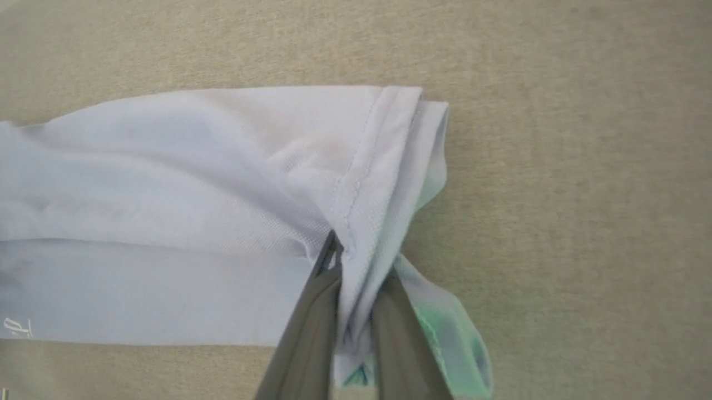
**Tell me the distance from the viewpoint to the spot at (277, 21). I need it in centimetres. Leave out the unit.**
17

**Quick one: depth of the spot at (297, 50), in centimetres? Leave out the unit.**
16

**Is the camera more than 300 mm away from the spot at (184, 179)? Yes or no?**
No.

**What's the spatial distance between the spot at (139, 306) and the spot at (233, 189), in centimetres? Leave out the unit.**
11

